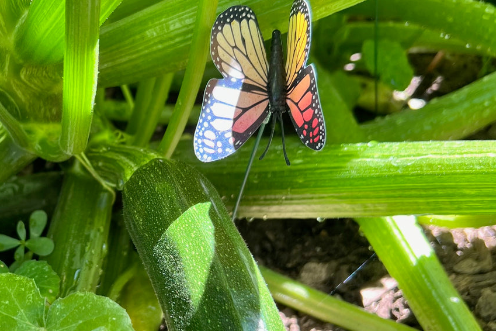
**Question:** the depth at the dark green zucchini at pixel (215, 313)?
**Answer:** about 61.2 cm

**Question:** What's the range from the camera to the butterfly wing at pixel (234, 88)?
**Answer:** about 60.5 cm

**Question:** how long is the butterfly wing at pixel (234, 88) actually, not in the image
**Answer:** about 8.4 cm

